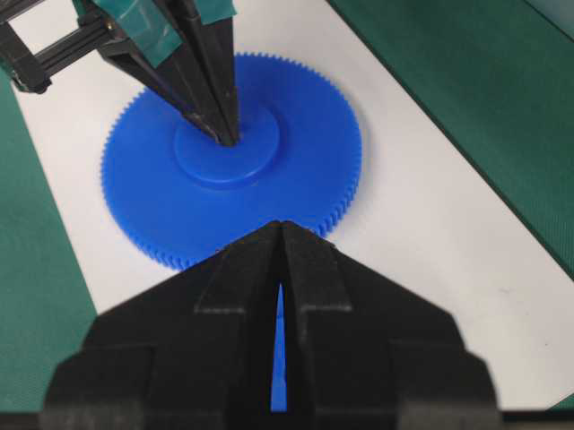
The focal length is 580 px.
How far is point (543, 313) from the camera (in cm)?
29.3
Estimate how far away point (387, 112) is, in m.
0.36
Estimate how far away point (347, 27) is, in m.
0.41
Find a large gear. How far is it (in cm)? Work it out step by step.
Pixel: (184, 194)
Edges: (102, 187), (358, 127)
Span in pixels = sqrt((358 - 102)**2 + (187 - 127)**2) = 263 px
Real span ~ 14.8 cm
Distance = focal length * real span / span in pixels = 580 * 14.8 / 263 = 32.6 cm
